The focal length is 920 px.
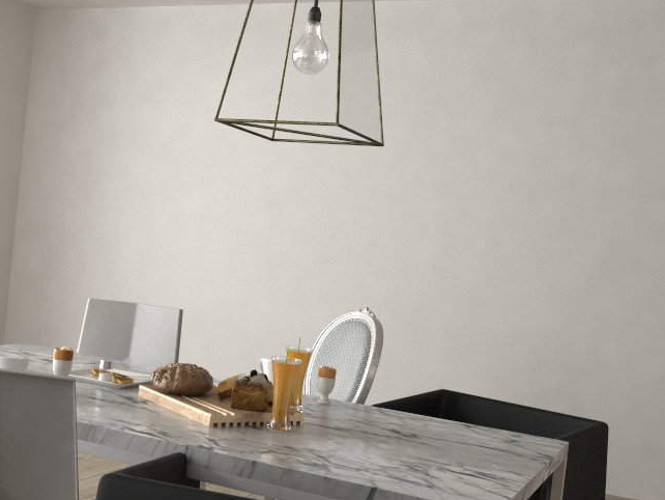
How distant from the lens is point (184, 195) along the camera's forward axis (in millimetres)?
5408

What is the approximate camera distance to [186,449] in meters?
1.80

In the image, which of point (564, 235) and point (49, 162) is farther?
point (49, 162)

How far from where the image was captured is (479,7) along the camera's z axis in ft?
15.8

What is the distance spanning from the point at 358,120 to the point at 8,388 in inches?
39.4

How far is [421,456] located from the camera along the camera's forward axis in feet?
6.46

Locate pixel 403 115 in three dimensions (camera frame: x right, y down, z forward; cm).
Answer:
(37, -71, 493)

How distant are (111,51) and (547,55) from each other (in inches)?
104

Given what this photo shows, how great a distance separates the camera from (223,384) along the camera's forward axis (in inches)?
87.6

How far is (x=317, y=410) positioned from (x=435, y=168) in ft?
8.70

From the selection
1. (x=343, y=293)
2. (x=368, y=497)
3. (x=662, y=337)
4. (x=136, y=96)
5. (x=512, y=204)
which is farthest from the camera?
(x=136, y=96)

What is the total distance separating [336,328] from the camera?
309cm

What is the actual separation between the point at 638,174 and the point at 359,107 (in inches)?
108

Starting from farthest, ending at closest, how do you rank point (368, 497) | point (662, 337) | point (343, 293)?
1. point (343, 293)
2. point (662, 337)
3. point (368, 497)

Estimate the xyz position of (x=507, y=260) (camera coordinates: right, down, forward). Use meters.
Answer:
(0.87, 0.06, 4.69)

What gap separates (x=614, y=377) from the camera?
4.48 meters

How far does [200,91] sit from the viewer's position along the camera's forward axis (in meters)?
5.40

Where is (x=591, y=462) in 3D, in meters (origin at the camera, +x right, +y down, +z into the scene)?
(0.73, 0.60, 2.66)

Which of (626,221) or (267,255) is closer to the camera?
(626,221)

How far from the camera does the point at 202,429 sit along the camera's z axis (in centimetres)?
197

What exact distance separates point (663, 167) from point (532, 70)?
79 centimetres

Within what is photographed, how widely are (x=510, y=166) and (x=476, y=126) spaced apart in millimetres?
272

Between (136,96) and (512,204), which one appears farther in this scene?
(136,96)
